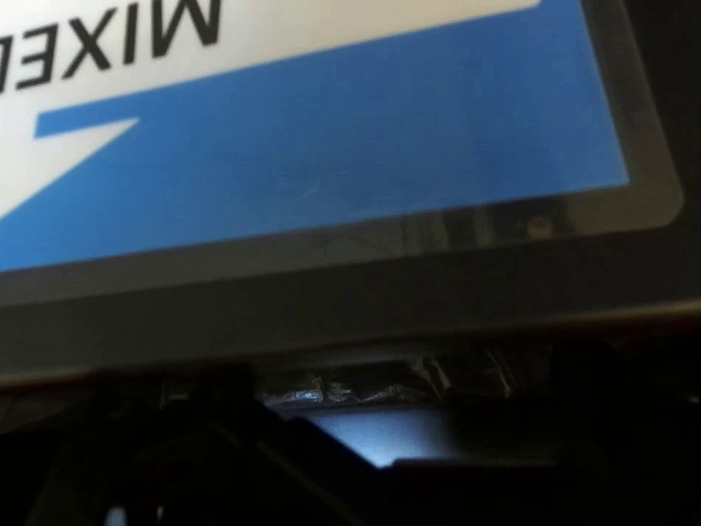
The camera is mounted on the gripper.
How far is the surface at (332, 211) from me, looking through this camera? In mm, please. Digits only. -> 97
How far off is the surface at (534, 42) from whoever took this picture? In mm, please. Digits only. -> 100
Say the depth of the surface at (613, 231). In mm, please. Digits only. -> 88
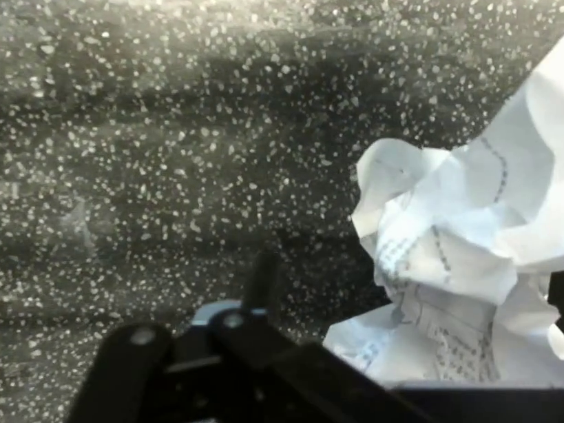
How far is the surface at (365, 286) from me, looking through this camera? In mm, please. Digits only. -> 201
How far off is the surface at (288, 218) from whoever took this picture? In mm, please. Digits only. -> 192
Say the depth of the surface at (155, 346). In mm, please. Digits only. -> 107
